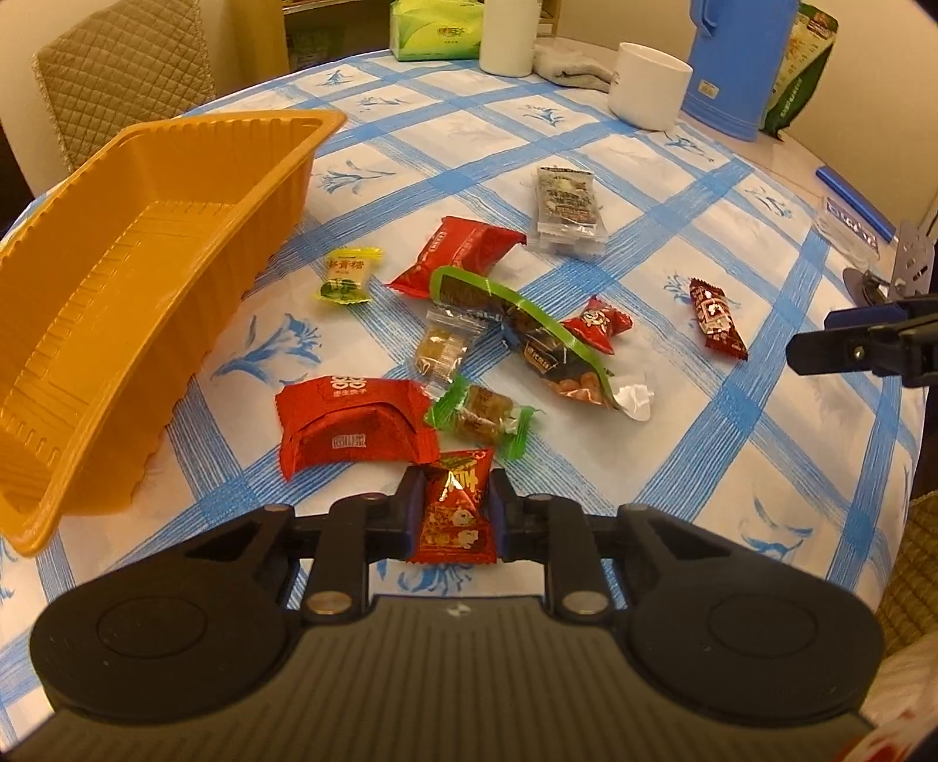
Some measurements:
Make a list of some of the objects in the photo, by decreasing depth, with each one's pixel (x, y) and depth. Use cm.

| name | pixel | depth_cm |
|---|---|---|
| green tissue pack | [421, 30] | 43.4 |
| white cylindrical container | [510, 27] | 39.5 |
| white mug | [648, 90] | 34.8 |
| clear seaweed snack packet | [569, 221] | 24.3 |
| yellow candy packet | [348, 273] | 21.9 |
| black green snack bag | [571, 367] | 18.4 |

